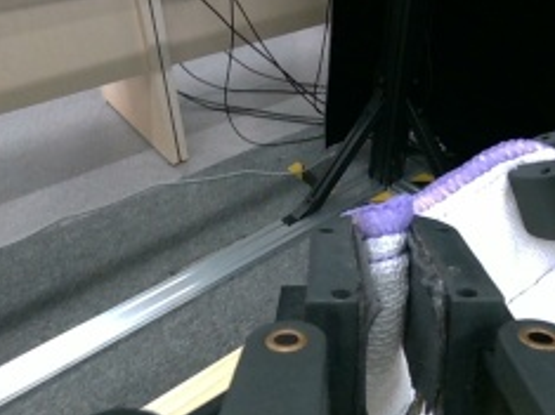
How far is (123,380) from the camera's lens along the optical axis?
1109 mm

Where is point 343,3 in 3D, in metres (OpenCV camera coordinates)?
(0.160, -0.487, 1.223)

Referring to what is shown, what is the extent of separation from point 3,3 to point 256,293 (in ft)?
2.840

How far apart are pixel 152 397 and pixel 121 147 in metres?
0.961

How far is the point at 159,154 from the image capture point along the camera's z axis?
174.9cm

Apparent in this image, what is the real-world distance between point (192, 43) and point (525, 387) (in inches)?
62.18

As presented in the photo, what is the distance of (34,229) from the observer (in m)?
1.481

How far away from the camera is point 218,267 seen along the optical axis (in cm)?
133.5

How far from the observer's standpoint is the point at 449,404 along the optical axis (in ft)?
0.243

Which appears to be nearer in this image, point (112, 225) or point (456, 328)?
point (456, 328)

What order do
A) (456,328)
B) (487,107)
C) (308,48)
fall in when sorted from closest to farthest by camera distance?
(456,328), (487,107), (308,48)

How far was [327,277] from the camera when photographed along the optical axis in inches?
3.23

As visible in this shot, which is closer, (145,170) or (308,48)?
(145,170)

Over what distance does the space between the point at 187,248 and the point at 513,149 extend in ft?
4.268

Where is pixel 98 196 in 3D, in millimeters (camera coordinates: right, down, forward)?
(-523, -30, 1589)

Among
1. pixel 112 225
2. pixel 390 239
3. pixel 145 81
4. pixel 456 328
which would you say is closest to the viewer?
pixel 456 328

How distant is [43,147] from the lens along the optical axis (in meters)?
1.798

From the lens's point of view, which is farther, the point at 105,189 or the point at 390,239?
the point at 105,189

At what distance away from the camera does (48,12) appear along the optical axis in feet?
4.219

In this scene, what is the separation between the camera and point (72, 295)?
1291 mm

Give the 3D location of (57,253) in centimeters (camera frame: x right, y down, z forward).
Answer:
(-56.5, 12.1, 140.7)

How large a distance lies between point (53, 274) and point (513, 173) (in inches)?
53.90
